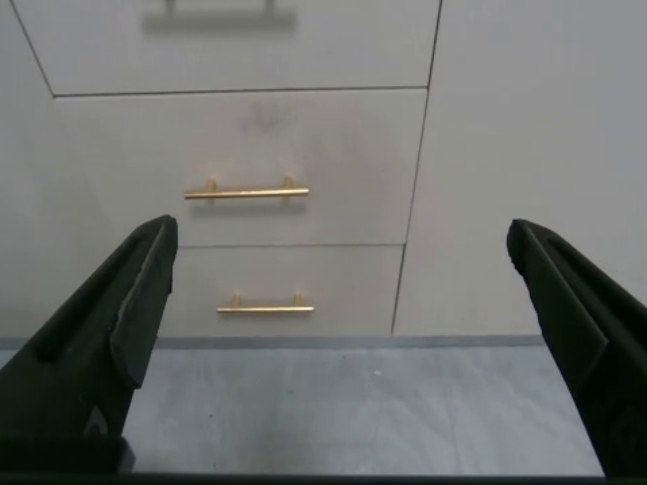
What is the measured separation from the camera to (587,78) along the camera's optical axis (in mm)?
501

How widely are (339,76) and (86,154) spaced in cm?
32.5

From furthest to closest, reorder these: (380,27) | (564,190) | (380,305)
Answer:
(380,305)
(564,190)
(380,27)

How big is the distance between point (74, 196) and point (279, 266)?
0.305m

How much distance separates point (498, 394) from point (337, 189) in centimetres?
45.3

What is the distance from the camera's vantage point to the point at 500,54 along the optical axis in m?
0.478

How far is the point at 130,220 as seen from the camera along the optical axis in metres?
0.618

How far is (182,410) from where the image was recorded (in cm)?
74.9

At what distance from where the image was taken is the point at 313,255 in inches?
26.82

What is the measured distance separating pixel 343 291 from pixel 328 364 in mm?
153

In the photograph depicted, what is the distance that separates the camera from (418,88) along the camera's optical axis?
0.500 m

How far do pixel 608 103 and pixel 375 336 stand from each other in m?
0.526

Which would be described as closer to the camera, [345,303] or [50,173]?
[50,173]

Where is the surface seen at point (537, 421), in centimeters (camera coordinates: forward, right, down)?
(71.3, 34.1, 28.6)

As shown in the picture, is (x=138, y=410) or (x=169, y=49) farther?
(x=138, y=410)

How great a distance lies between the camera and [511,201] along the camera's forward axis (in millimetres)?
618

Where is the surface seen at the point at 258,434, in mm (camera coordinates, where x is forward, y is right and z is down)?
(714, -107, 312)

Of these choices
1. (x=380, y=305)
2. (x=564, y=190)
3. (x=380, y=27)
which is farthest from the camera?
(x=380, y=305)

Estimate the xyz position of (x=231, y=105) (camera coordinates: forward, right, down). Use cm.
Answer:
(50.3, -10.7, -15.7)

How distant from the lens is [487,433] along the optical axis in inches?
27.75

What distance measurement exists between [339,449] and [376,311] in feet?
0.773

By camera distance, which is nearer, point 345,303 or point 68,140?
point 68,140

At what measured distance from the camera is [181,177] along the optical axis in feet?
1.870
